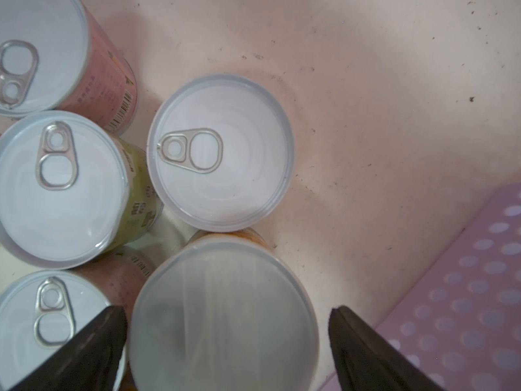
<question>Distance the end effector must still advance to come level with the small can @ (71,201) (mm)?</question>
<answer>Roughly 36 mm ahead of the tips.</answer>
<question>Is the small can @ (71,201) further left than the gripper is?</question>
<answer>yes</answer>
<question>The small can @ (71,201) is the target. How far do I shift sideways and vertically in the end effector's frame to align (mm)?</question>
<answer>Move the gripper 83 mm left and 35 mm up.</answer>
